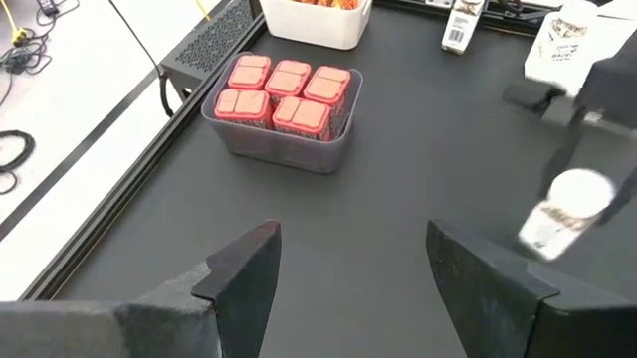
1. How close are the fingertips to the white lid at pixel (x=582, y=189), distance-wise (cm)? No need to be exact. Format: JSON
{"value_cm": 29}
